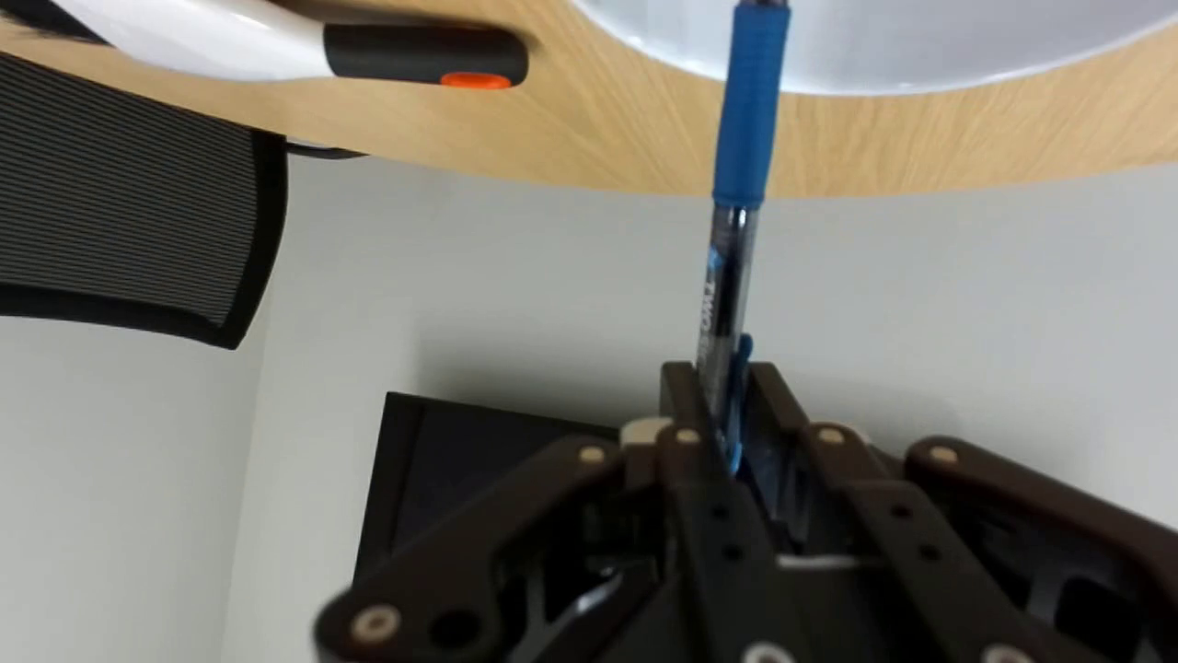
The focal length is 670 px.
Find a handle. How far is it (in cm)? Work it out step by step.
Location: (419, 53)
Endpoints: (326, 50), (527, 60)
Size in the image = sqrt((527 - 326)^2 + (60 - 50)^2) = 201 px
True size: about 10.2 cm
Distance from the camera = focal length * true size / size in the image = 670 * 10.2 / 201 = 34.0 cm
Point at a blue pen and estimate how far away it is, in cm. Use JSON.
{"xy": [750, 52], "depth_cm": 13.0}
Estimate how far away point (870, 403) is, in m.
1.212
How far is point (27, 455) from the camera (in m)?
1.206
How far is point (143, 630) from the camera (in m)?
1.466
